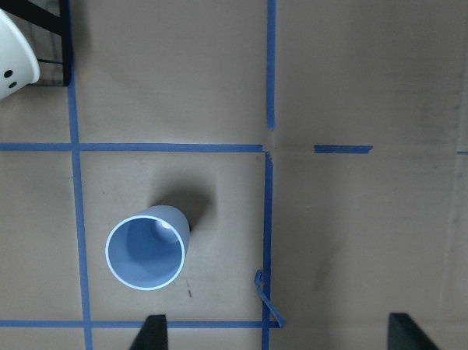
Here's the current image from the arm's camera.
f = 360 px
| the cup at [146, 246] left-right relation to gripper | left |
| the cup at [146, 246] approach depth from the jaw tips | 27.4 cm |
